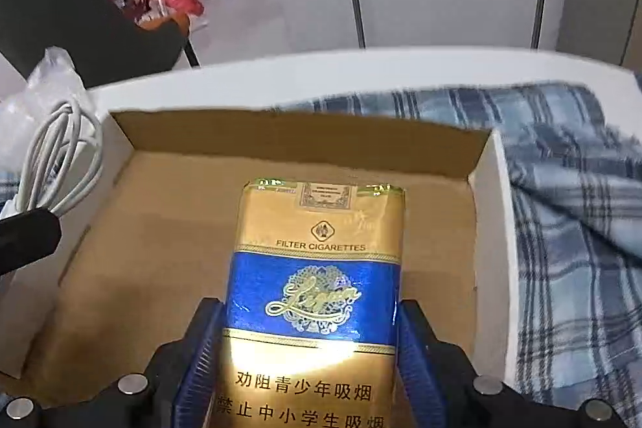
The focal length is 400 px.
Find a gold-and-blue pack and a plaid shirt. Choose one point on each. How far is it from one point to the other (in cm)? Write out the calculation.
Gold-and-blue pack: at (308, 347), depth ≈ 10.4 cm
Plaid shirt: at (617, 332), depth ≈ 14.1 cm
Gap in the image plane ≈ 15.2 cm
Depth gap = 14.1 - 10.4 = 3.7 cm
Distance = sqrt(gap in the image plane^2 + depth gap^2) = sqrt(15.2^2 + 3.7^2) = 15.6 cm
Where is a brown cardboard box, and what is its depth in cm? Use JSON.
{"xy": [157, 248], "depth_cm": 21.5}
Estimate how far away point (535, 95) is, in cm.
24.8
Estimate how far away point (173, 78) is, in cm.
34.8
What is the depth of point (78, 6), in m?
0.691
